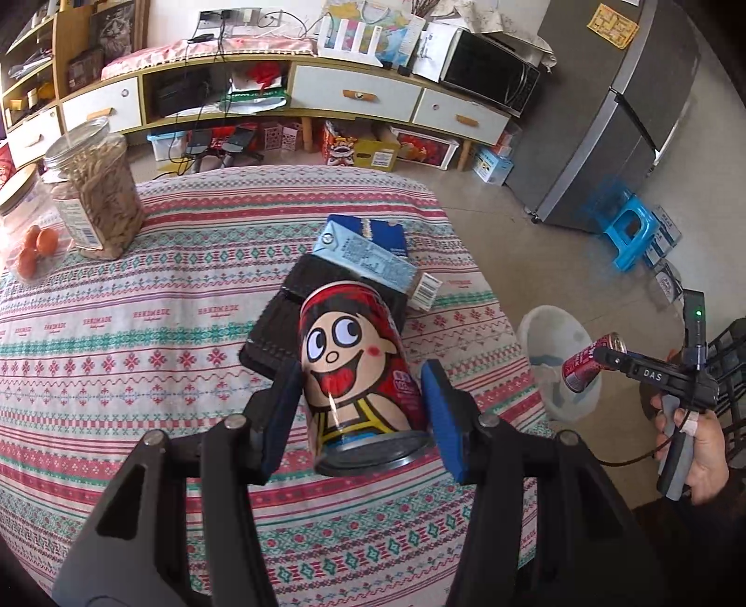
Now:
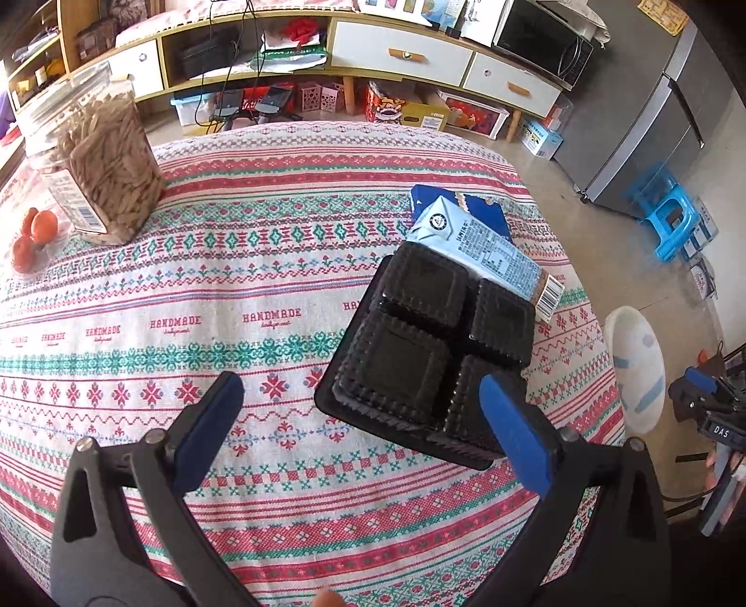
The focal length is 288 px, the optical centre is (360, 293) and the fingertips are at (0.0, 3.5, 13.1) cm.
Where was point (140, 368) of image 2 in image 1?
[124, 344]
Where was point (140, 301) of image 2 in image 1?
[126, 299]
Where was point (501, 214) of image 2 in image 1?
[402, 233]
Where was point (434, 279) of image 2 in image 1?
[321, 278]
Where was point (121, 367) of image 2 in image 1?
[110, 344]
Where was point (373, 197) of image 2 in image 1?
[299, 226]
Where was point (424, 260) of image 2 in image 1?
[316, 266]
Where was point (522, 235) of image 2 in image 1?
[427, 249]
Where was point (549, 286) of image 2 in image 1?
[425, 282]
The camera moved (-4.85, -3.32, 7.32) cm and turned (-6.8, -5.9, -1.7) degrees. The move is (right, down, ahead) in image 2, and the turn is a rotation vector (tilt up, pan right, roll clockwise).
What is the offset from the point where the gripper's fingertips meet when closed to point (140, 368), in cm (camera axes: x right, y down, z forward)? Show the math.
In image 1: (124, 344)
Lens distortion: large, but it has little effect on this depth
With the camera's turn undone = (124, 344) rotated by (6.8, 5.9, 1.7) degrees = (171, 301)
Shift in y = 301 - 368 = -67 px
Pixels from centre = 301 - 293 = 8 px
Depth = (focal length · move down - pixels from centre · move ahead) / shift = (288 · (-3.32) - 8 · 7.32) / (-67) = (-956.16 - 58.56) / (-67) = -1014.72 / (-67) = 15.1 cm
Right of the camera ≈ -15.2 cm
Down from the camera ≈ 5.2 cm
From the fingertips = (right, down, depth) - fingertips = (-15.2, 5.2, 15.1) - (0.0, 3.5, 13.1) = (-15.2, 1.7, 2.0) cm
Between the fingers? no
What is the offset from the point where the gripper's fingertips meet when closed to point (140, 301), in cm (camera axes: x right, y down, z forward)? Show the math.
In image 1: (126, 299)
Lens distortion: large, but it has little effect on this depth
With the camera's turn undone = (126, 299) rotated by (6.8, 5.9, 1.7) degrees = (171, 259)
Shift in y = 259 - 301 = -42 px
Pixels from centre = 259 - 293 = -34 px
Depth = (focal length · move down - pixels from centre · move ahead) / shift = (288 · (-3.32) - (-34) · 7.32) / (-42) = (-956.16 - (-248.88)) / (-42) = -707.28 / (-42) = 16.8 cm
Right of the camera ≈ -16.4 cm
Down from the camera ≈ 0.6 cm
From the fingertips = (right, down, depth) - fingertips = (-16.4, 0.6, 16.8) - (0.0, 3.5, 13.1) = (-16.4, -2.9, 3.7) cm
Between the fingers? no
